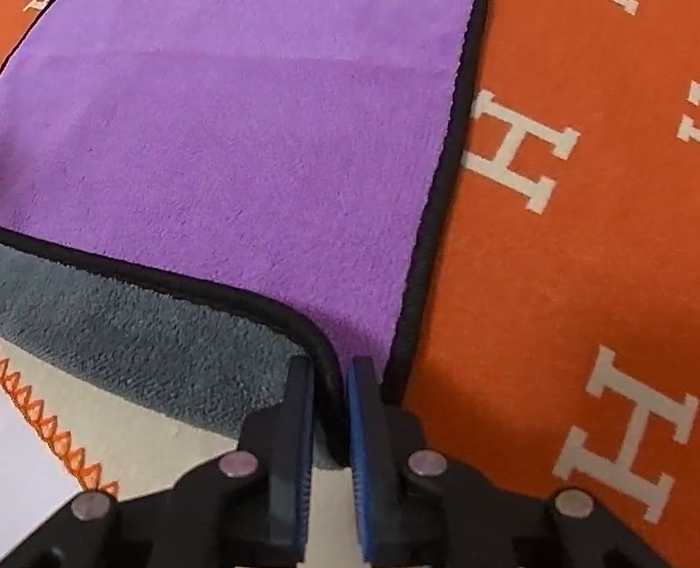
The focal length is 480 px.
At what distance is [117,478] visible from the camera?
146 millimetres

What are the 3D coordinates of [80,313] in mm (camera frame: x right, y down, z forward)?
(-94, 12, 149)

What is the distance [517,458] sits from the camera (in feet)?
0.45

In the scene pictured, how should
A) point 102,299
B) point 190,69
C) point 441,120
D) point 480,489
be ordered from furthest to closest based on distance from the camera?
point 190,69 → point 441,120 → point 102,299 → point 480,489

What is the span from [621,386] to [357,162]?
12.4 centimetres

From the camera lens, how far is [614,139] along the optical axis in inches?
6.72

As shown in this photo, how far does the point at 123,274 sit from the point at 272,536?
0.369 feet

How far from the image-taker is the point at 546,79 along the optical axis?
7.25 inches

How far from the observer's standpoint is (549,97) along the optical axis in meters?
0.18

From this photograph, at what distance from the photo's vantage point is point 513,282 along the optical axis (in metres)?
0.16

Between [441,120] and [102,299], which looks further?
[441,120]

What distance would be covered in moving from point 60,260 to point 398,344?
0.13m

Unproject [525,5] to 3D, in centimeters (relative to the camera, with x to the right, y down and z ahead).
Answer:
(9.2, -14.0, 20.3)

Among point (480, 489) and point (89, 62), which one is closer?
point (480, 489)

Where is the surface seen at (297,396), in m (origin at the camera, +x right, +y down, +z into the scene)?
(-0.012, 0.026, 0.107)

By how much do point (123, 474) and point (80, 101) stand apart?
0.599 feet

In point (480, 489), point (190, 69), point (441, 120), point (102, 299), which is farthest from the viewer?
point (190, 69)

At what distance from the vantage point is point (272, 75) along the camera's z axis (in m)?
0.19

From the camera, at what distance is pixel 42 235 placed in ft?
0.59

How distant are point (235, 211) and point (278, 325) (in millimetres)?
56

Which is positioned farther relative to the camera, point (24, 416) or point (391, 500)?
point (24, 416)

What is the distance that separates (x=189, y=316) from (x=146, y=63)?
0.487ft

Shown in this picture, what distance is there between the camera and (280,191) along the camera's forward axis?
0.567 ft
